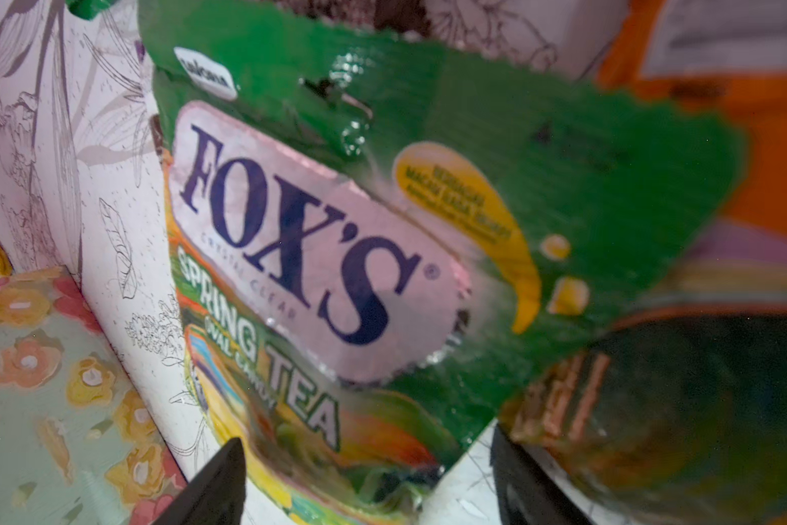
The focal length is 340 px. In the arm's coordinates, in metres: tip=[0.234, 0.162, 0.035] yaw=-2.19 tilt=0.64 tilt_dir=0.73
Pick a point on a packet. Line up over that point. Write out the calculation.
Packet: pixel (425, 209)
Where the gripper would land: (363, 457)
Error right in the image ≈ 0.016 m
Error up in the image ≈ 0.067 m
Image right, in the arm's axes = (cos(yaw), sin(yaw)) = (cos(-2.19), sin(-2.19)) = (-0.580, -0.814)
Image up, in the arm's axes = (-sin(yaw), cos(yaw)) = (0.814, -0.580)
Move = error right * image right + error up * image up = 0.016 * (-0.580, -0.814) + 0.067 * (0.814, -0.580) = (0.045, -0.052) m
Target = tip + move = (0.234, 0.162) + (0.045, -0.052) = (0.279, 0.110) m
Length of the move = sqrt(0.045^2 + (-0.052)^2) = 0.069 m
Lined up already (within 0.02 m)? 0.069 >= 0.02, so no
